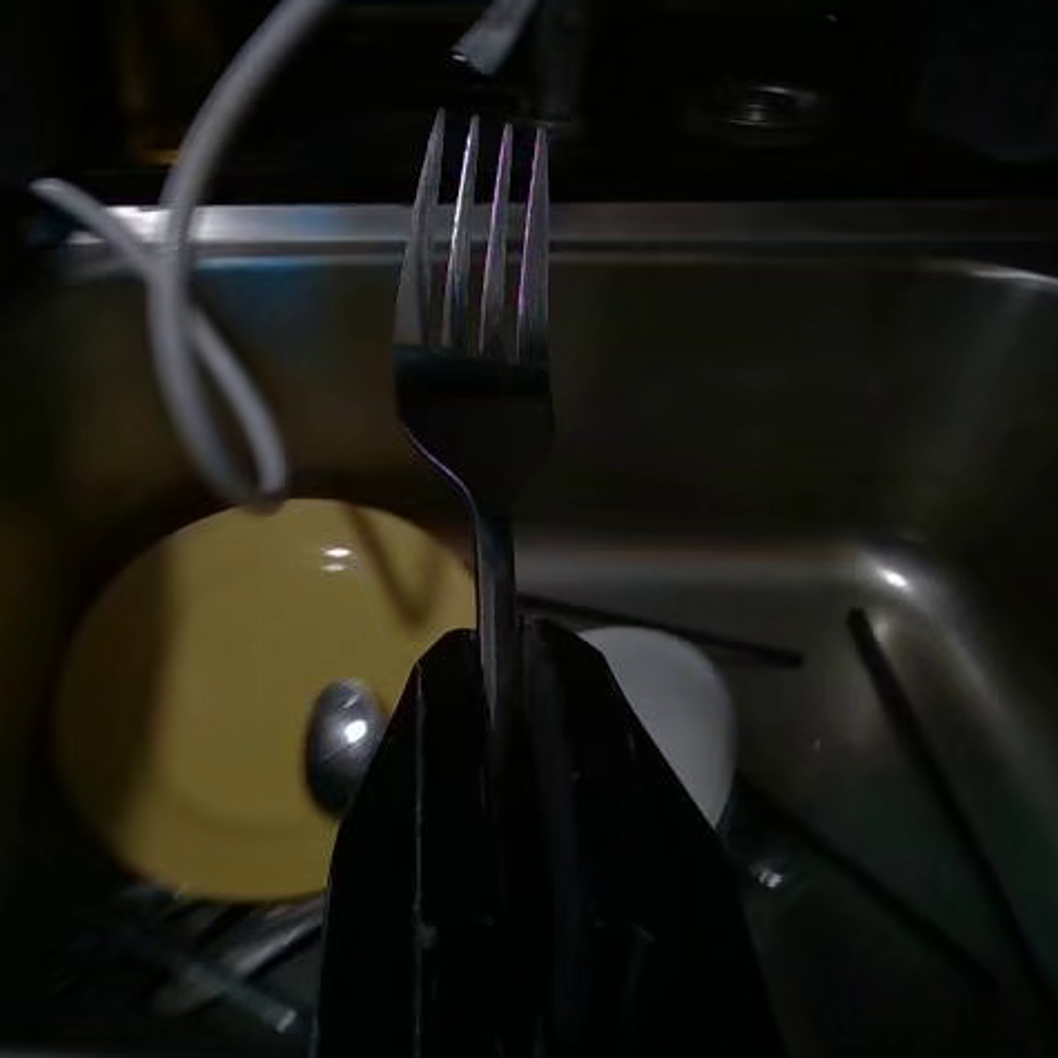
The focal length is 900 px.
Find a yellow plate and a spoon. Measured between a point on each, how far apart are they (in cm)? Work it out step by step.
Yellow plate: pixel (239, 678), depth ≈ 43.3 cm
Spoon: pixel (339, 733), depth ≈ 40.4 cm
Difference across the image ≈ 5.5 cm
Depth difference = 43.3 - 40.4 = 2.9 cm
Straight-line distance = √(difference across the image² + depth difference²) = √(5.5² + 2.9²) = 6.2 cm
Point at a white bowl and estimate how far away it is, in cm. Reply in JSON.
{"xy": [673, 700], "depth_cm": 33.9}
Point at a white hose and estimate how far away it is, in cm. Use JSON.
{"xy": [170, 304], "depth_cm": 30.8}
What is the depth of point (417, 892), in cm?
6.6
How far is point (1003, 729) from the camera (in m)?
0.40
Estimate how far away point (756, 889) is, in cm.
37.1
